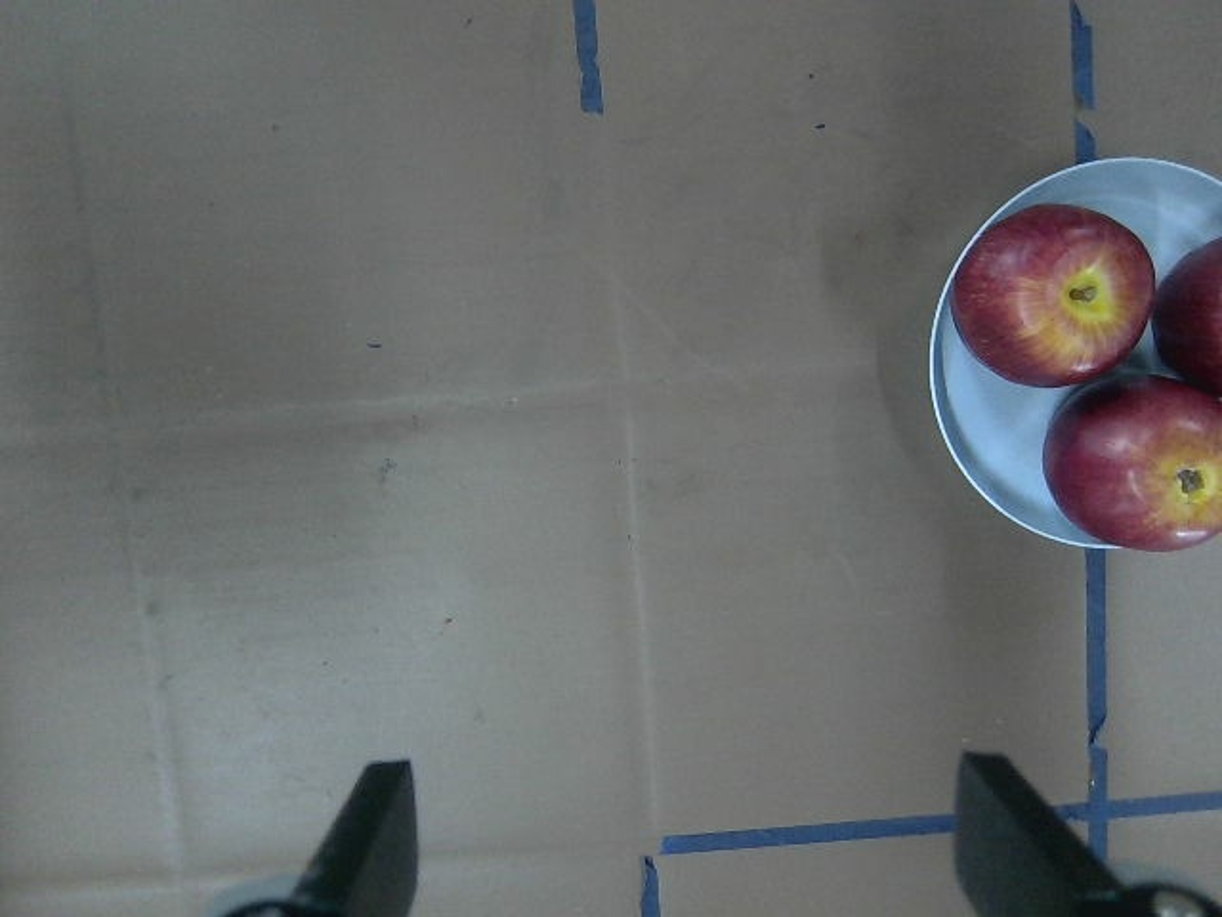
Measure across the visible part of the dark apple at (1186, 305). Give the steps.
Physical size ≈ 5.5 cm
Opposite edges: (1186, 255), (1186, 379)
Size in pixels = 379 - 255 = 124 px
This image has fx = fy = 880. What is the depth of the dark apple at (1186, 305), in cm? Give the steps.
Depth = focal length * physical size / size in pixels = 880 * 5.5 / 124 = 39.0 cm
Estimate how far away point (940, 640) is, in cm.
44.6
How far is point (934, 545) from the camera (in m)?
0.441
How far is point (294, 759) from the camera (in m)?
0.450
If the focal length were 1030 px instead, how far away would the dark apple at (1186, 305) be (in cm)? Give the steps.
Depth = focal length * physical size / size in pixels = 1030 * 5.5 / 124 = 45.7 cm
